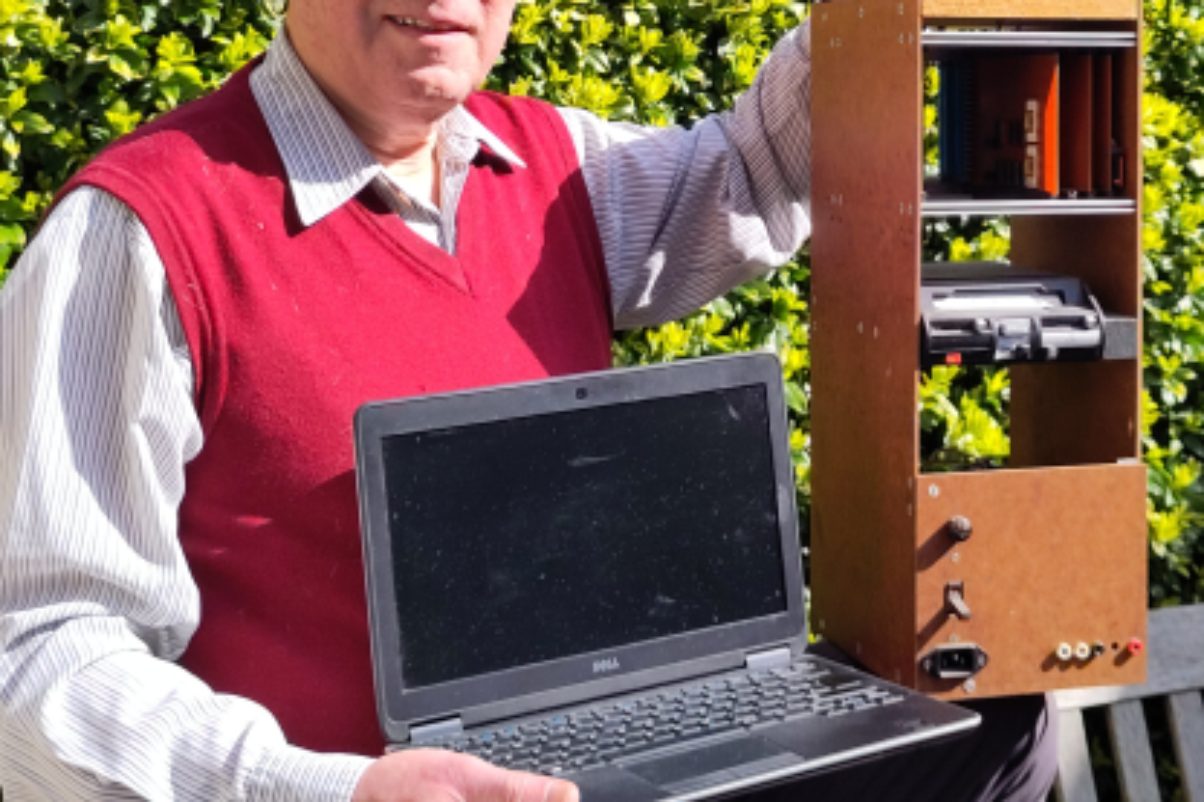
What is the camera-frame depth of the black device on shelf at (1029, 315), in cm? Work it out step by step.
Edges: (920, 323), (1135, 318)
Real span across the line of sight ≈ 24.7 cm
Span in the image = √((1135 − 920)² + (323 − 318)²) = 215 px
Focal length ≈ 1890 px
Depth = focal length × real span ÷ span in the image = 1890 × 24.7 ÷ 215 = 217.1 cm
